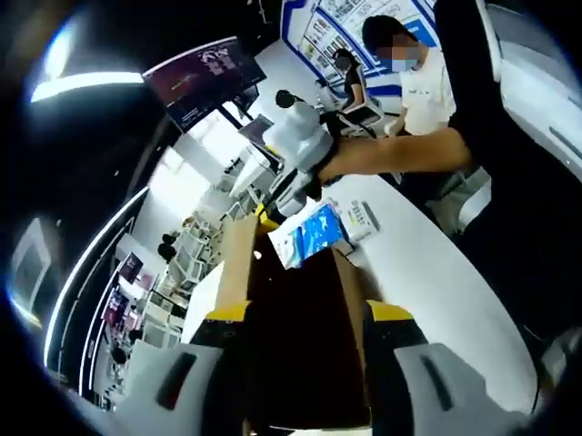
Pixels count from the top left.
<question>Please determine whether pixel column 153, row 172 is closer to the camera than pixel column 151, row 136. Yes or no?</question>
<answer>no</answer>
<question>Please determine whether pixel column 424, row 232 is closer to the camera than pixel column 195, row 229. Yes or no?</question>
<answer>yes</answer>
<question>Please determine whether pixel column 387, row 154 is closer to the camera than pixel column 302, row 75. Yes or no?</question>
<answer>yes</answer>
